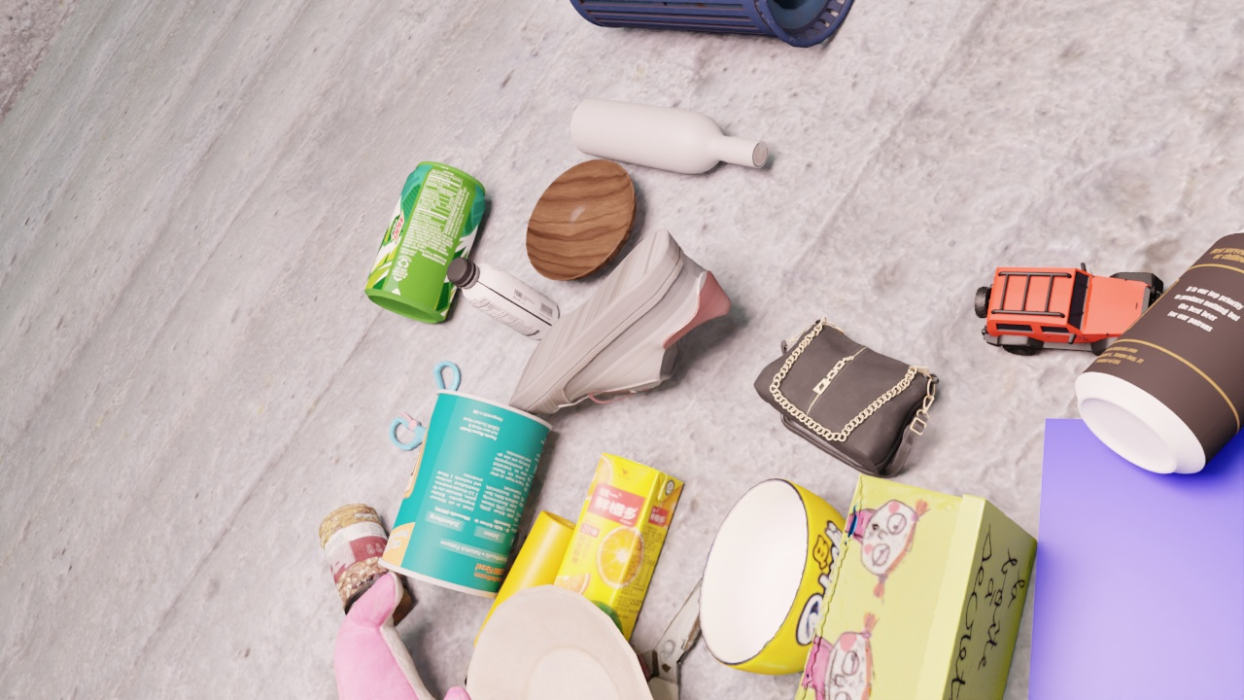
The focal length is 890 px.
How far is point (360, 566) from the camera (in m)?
0.771
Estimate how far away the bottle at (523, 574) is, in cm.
69.1
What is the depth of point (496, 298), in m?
0.754
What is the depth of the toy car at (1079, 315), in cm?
53.5
